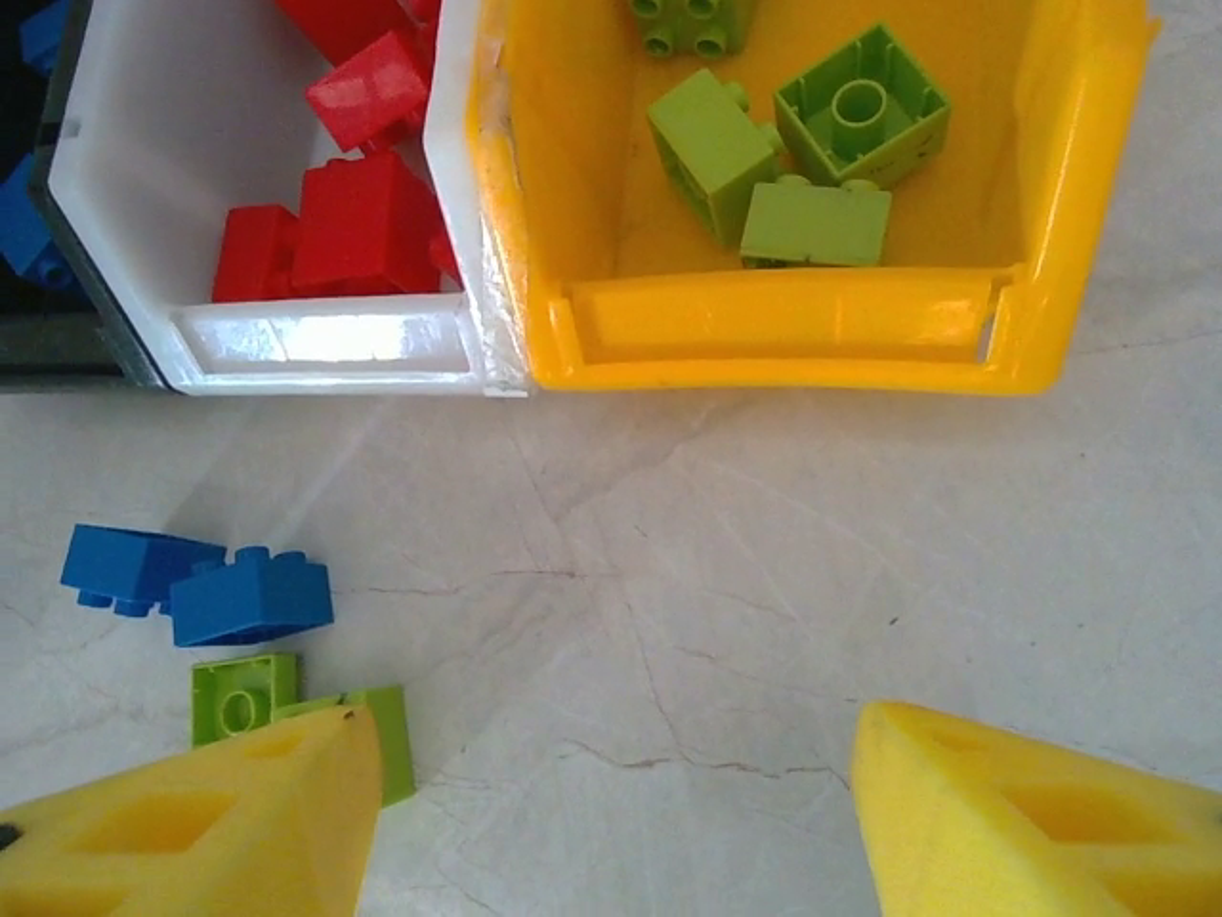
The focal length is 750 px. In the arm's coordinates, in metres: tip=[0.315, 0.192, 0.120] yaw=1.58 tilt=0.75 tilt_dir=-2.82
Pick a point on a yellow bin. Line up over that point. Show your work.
Yellow bin: at (631, 300)
Going straight down, the gripper lands at: (731, 696)
Error right in the image ≈ -0.012 m
Error up in the image ≈ 0.089 m
Image right, in the arm's axes = (cos(yaw), sin(yaw)) = (cos(1.58), sin(1.58)) = (-0.009, 1.000)
Image up, in the arm's axes = (-sin(yaw), cos(yaw)) = (-1.000, -0.009)
Move = error right · image right + error up · image up = -0.012 · (-0.009, 1.000) + 0.089 · (-1.000, -0.009) = (-0.089, -0.013) m
Target = tip + move = (0.315, 0.192) + (-0.089, -0.013) = (0.226, 0.179) m
Distance to move = √((-0.089)² + (-0.013)²) = 0.090 m
Already lined up (within 0.02 m)? 0.090 ≥ 0.02, so no
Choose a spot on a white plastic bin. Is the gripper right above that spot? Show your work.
White plastic bin: at (188, 119)
Going straight down, the gripper lands at: (731, 696)
Error right in the image ≈ -0.143 m
Error up in the image ≈ 0.163 m
Image right, in the arm's axes = (cos(yaw), sin(yaw)) = (cos(1.58), sin(1.58)) = (-0.009, 1.000)
Image up, in the arm's axes = (-sin(yaw), cos(yaw)) = (-1.000, -0.009)
Move = error right · image right + error up · image up = -0.143 · (-0.009, 1.000) + 0.163 · (-1.000, -0.009) = (-0.162, -0.144) m
Target = tip + move = (0.315, 0.192) + (-0.162, -0.144) = (0.153, 0.048) m
Distance to move = √((-0.162)² + (-0.144)²) = 0.217 m
Lined up (within 0.02 m)? 0.217 ≥ 0.02, so no
